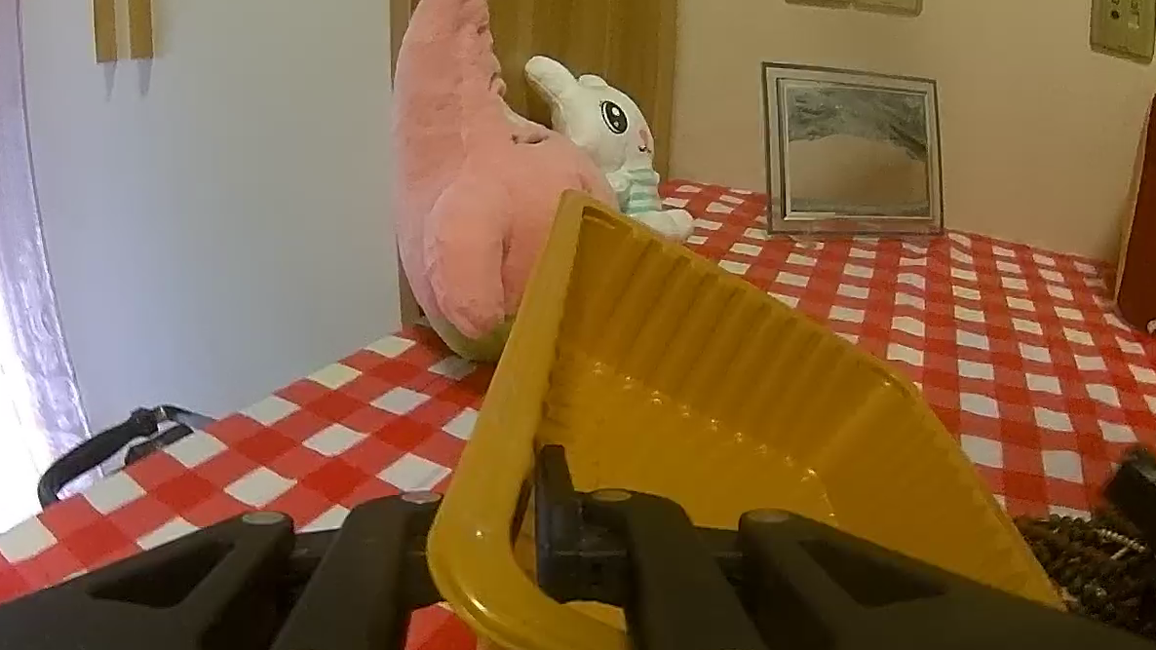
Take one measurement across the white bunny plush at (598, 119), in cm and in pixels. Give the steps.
Physical size ≈ 19.5 cm
Endpoints: (550, 58), (688, 233)
Size in pixels = √((688 − 550)² + (233 − 58)²) = 223 px
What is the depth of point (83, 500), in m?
0.30
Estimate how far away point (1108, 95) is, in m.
0.60
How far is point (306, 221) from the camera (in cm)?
58.6
